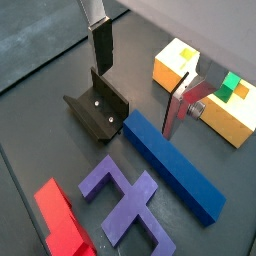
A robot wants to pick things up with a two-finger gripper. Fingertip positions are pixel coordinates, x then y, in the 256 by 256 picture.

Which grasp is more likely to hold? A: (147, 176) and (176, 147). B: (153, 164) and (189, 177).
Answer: A

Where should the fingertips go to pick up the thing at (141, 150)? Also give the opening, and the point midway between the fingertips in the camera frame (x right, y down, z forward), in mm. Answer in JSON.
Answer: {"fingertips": [[142, 170], [166, 137]], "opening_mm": 76, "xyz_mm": [60, 38, 313]}

